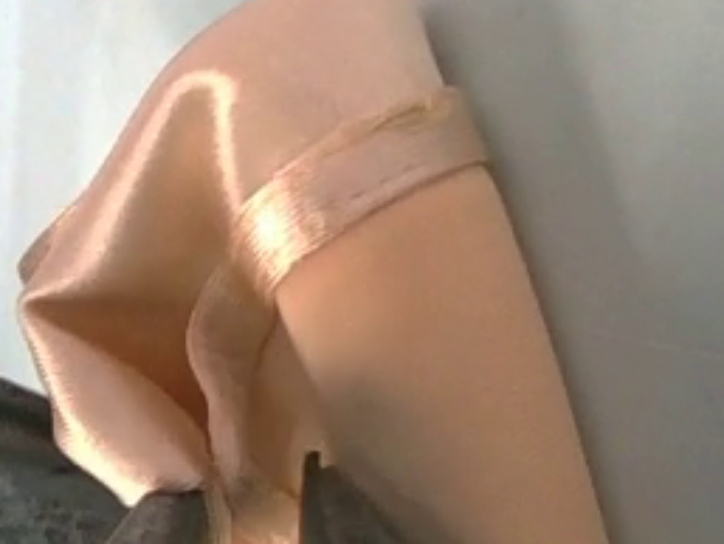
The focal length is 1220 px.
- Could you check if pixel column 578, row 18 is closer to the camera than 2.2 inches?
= no
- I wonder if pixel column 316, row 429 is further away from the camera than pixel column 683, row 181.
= yes
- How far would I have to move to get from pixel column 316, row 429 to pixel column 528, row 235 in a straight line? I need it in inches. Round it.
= 1
